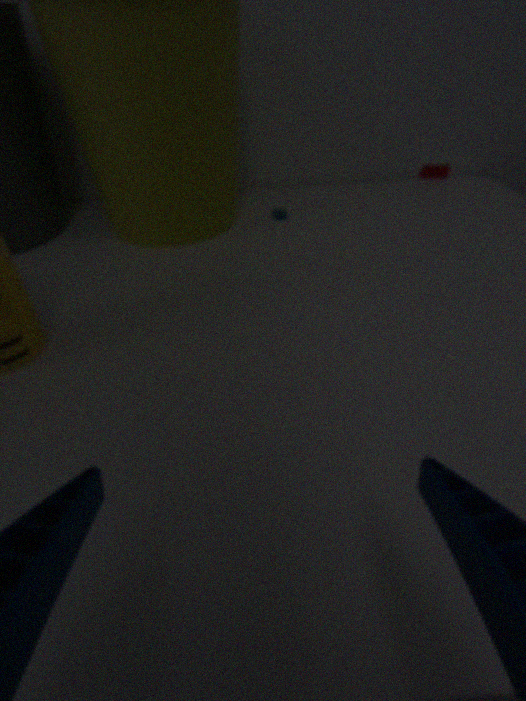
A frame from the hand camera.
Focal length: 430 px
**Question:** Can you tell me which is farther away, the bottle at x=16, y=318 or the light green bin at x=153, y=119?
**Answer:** the light green bin

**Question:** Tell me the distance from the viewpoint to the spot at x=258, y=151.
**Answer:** around 0.60m

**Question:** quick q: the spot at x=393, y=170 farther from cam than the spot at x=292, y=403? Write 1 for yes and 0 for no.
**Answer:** 1

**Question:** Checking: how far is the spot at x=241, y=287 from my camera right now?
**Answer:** around 0.42m

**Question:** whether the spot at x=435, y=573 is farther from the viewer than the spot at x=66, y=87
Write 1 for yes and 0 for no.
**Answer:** 0

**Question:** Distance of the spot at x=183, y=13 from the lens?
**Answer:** around 0.35m

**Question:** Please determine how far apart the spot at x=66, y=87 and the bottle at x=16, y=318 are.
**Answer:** around 0.25m

